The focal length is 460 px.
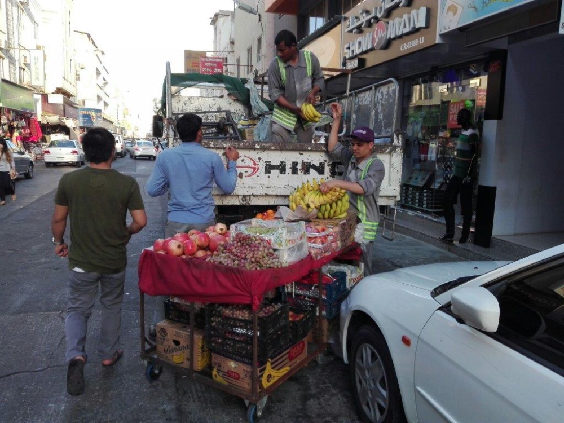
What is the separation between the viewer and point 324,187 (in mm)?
4082

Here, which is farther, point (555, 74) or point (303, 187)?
point (555, 74)

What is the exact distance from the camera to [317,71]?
5.83 m

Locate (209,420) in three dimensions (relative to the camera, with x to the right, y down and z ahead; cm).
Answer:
(-49, 141, 306)

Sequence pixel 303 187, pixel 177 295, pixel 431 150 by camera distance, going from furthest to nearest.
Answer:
1. pixel 431 150
2. pixel 303 187
3. pixel 177 295

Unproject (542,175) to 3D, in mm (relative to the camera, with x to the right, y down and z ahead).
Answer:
(4382, -611, 7648)

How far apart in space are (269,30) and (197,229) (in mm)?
17810

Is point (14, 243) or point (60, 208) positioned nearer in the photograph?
point (60, 208)

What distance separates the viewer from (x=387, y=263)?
696 centimetres

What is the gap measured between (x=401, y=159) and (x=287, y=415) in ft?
10.2

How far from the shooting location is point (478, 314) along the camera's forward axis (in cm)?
196

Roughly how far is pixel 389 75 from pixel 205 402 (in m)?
9.29

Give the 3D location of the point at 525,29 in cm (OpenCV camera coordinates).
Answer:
(300, -223, 559)

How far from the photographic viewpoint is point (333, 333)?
12.7 ft

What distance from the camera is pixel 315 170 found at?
5.04 m

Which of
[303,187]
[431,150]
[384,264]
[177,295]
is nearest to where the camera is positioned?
[177,295]

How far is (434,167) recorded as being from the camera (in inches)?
382

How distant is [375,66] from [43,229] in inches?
301

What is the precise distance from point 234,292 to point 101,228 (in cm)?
125

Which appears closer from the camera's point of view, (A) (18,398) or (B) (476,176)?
(A) (18,398)

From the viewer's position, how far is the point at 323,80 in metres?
5.88

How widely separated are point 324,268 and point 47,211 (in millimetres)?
9460

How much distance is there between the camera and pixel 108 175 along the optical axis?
337 centimetres
